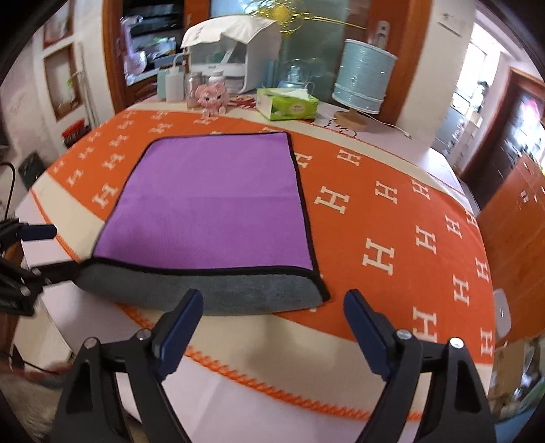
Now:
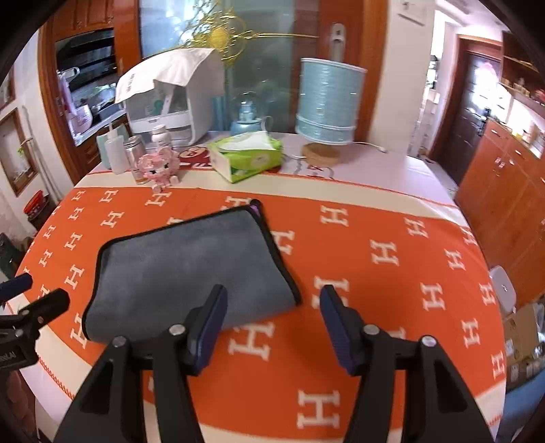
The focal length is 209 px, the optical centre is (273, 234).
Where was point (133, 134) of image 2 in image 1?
[193, 72]
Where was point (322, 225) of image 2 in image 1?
[336, 159]
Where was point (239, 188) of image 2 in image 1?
[275, 124]
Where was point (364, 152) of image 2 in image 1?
[390, 131]
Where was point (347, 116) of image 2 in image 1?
[375, 89]
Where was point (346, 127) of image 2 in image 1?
[373, 99]
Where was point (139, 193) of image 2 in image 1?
[188, 116]
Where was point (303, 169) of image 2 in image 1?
[332, 126]
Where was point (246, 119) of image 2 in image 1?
[292, 80]
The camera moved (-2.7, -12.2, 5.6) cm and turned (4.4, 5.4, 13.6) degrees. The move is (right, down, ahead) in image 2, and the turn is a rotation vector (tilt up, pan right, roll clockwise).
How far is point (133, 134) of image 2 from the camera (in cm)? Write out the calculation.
In image 1: (193, 72)
Lens distortion: too large to triangulate
Depth ≈ 50.0 cm
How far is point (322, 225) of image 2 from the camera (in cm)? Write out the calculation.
In image 1: (336, 159)
Lens distortion: too large to triangulate
Depth ≈ 33.6 cm
